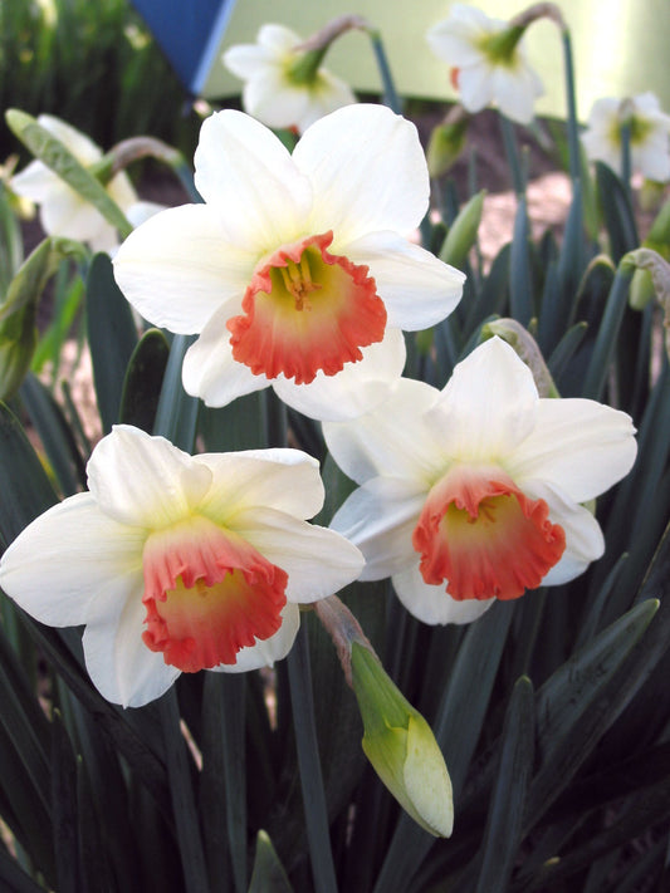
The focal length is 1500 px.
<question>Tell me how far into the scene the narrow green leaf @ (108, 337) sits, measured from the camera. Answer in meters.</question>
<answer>0.468 m.</answer>
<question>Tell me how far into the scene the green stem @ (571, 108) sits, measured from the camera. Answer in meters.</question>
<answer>0.691 m.</answer>
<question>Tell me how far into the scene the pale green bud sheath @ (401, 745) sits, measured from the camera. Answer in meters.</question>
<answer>0.352 m.</answer>
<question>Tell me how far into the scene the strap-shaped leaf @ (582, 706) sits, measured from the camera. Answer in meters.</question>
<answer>0.407 m.</answer>
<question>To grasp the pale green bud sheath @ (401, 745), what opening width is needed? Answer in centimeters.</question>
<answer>1.6 cm.</answer>
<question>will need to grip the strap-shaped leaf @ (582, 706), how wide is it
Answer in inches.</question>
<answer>0.8 in.</answer>
